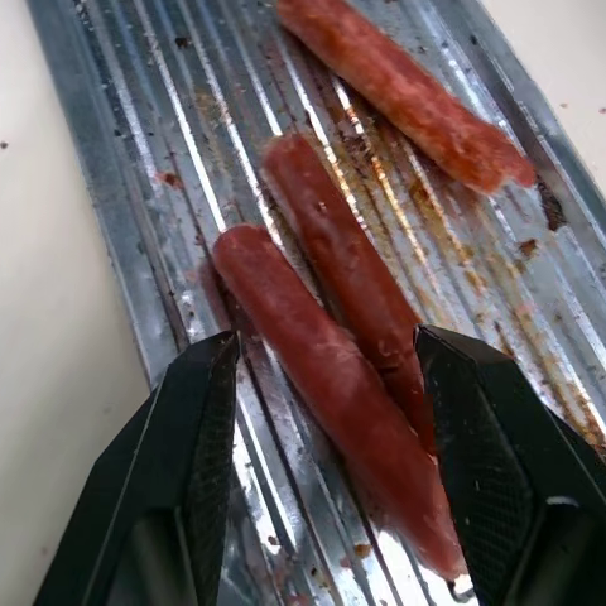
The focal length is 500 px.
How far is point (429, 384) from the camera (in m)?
0.108
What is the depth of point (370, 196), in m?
0.151
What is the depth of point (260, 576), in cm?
11.3
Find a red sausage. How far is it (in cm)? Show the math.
Pixel: (352, 272)
Endpoints: (338, 305), (390, 273)
Size in pixels = √((390 − 338)² + (305 − 273)²) = 61 px
Actual size ≈ 1.6 cm
Depth = focal length × actual size ÷ size in pixels = 500 × 1.6 ÷ 61 = 13.1 cm
